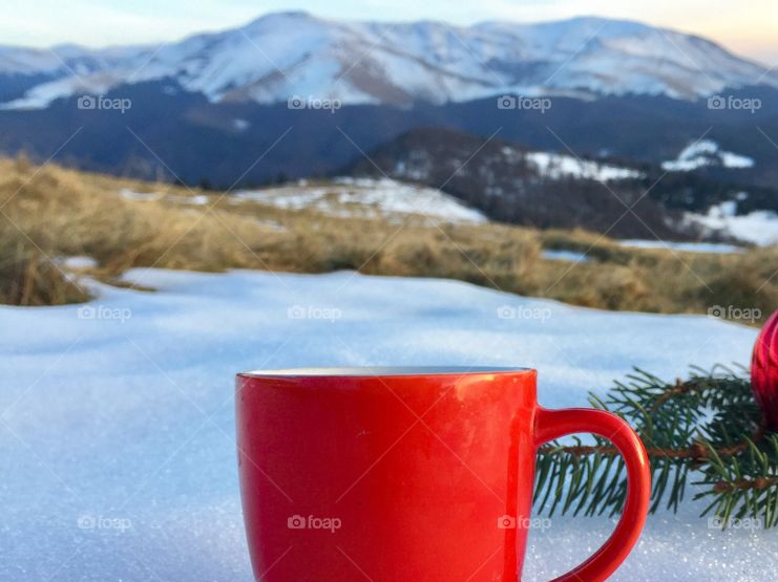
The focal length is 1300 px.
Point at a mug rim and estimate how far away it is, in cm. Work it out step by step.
Location: (380, 371)
Endpoints: (237, 373), (533, 369)
Apparent span = sqrt((533 - 237)^2 + (373 - 369)^2) = 296 px
Real span: about 8.7 cm
Depth = focal length * real span / apparent span = 1300 * 8.7 / 296 = 38.2 cm
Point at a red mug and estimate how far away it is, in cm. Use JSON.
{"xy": [405, 527], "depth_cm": 33.4}
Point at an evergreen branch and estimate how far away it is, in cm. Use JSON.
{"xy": [724, 460], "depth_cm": 44.6}
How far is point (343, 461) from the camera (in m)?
0.332
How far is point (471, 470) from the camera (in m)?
0.338
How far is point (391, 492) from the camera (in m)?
0.332
